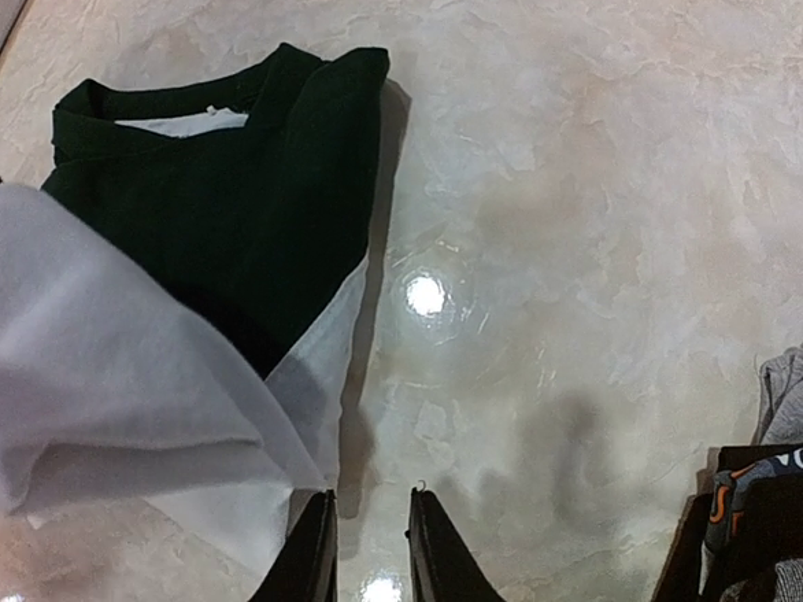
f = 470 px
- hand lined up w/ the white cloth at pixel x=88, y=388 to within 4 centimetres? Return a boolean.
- false
